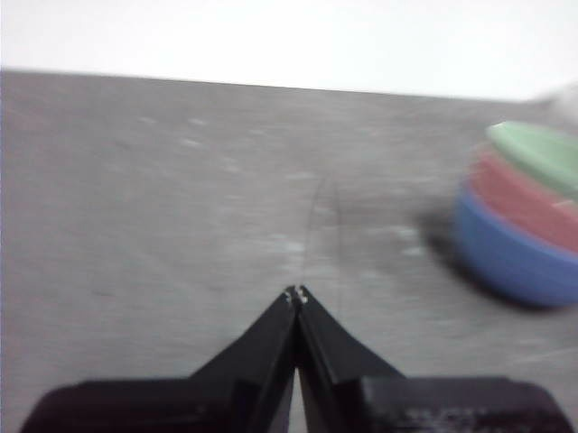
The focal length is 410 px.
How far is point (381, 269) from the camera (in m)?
0.350
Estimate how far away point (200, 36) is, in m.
0.686
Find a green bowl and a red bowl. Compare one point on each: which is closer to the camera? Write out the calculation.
Green bowl: at (553, 151), depth: about 38.3 cm
Red bowl: at (515, 196), depth: about 29.1 cm
Comparison: 29.1 < 38.3
Answer: red bowl
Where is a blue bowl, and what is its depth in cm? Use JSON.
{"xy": [525, 268], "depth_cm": 29.5}
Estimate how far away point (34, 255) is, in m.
0.301
